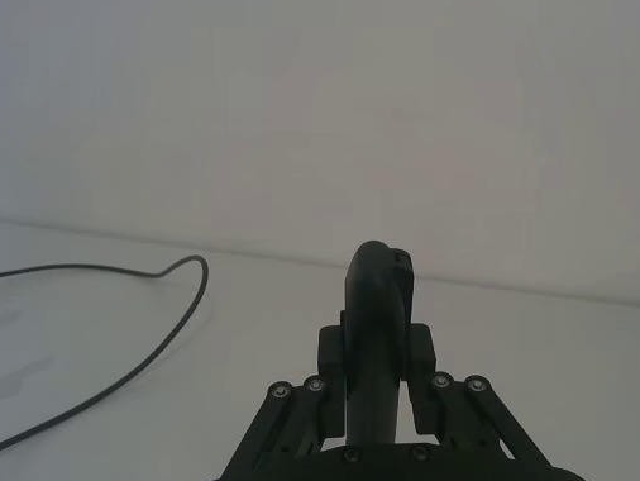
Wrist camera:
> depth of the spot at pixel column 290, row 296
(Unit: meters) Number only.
0.506
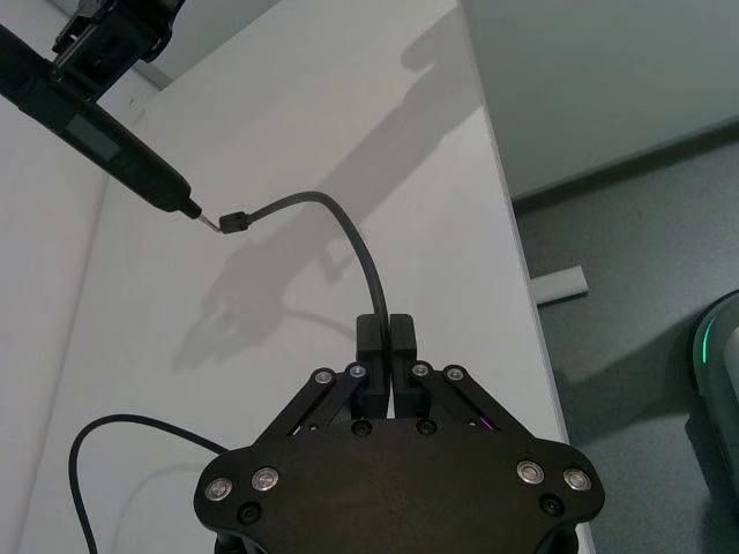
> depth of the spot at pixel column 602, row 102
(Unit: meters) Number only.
0.944
